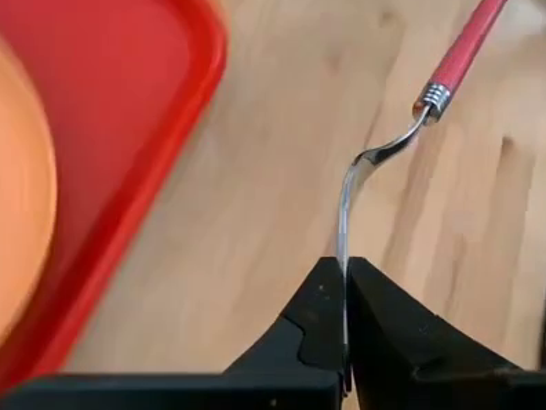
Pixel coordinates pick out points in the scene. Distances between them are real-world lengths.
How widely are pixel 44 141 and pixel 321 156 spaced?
19.2cm

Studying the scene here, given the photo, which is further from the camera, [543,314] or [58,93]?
[543,314]

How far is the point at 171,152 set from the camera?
11.07 inches

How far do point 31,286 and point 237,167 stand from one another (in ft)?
0.49

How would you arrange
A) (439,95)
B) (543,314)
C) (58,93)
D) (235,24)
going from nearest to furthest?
1. (439,95)
2. (58,93)
3. (235,24)
4. (543,314)

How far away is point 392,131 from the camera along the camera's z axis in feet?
1.26

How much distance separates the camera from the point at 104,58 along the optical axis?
300 millimetres

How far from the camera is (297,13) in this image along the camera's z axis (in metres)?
0.38

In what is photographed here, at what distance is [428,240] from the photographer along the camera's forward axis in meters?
0.37

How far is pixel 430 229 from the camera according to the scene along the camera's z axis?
1.235 ft

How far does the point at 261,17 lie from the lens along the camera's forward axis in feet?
1.18

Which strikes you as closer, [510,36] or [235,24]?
[235,24]

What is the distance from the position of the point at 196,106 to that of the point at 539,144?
1.245ft

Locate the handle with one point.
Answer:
[479,29]

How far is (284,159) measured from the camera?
0.34m

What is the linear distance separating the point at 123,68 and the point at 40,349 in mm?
180

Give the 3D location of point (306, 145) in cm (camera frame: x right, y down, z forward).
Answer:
(2.7, -4.6, 34.8)

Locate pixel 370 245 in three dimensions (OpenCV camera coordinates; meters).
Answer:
(0.077, 0.031, 0.349)
